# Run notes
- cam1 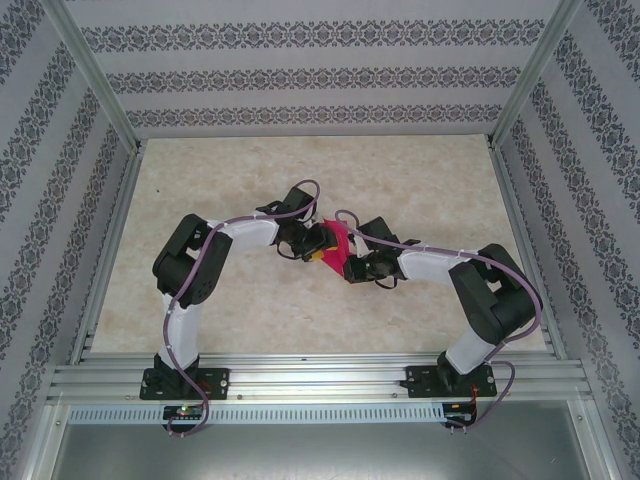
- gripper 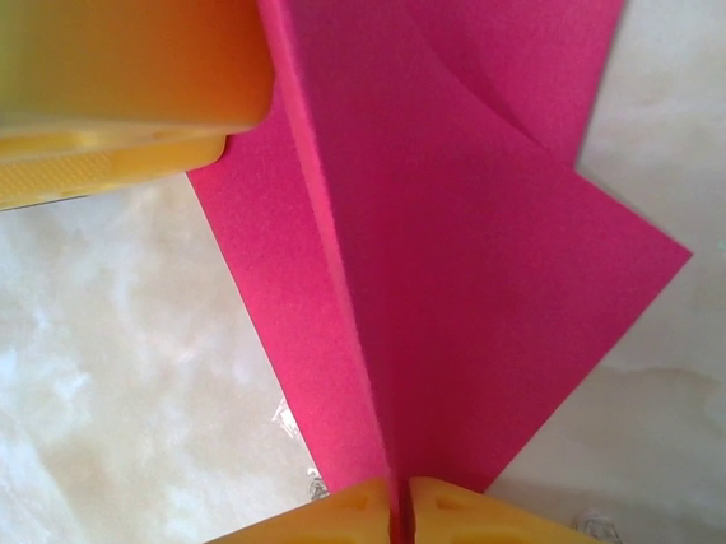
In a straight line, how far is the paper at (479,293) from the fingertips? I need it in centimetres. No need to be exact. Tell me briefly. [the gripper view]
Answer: approx 4 centimeters
